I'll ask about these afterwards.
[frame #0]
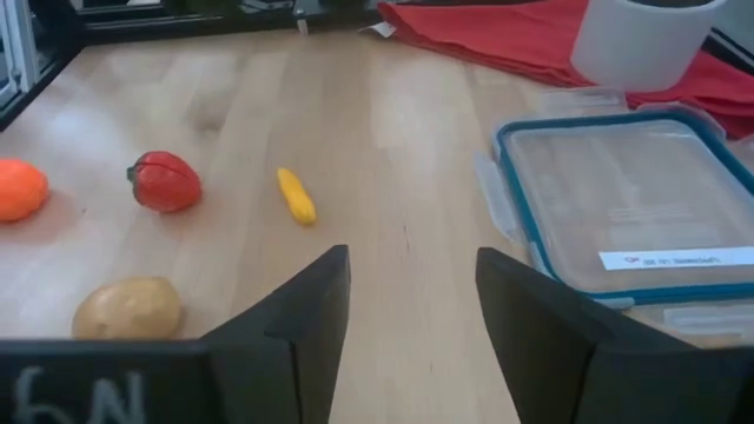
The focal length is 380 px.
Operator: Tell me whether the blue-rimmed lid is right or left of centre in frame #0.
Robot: right
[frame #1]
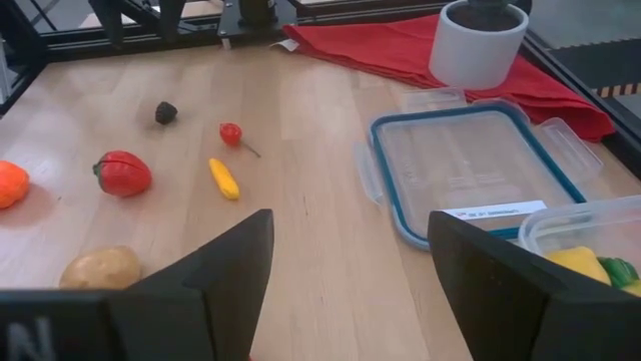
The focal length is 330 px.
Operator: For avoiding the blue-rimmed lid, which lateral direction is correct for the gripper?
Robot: left
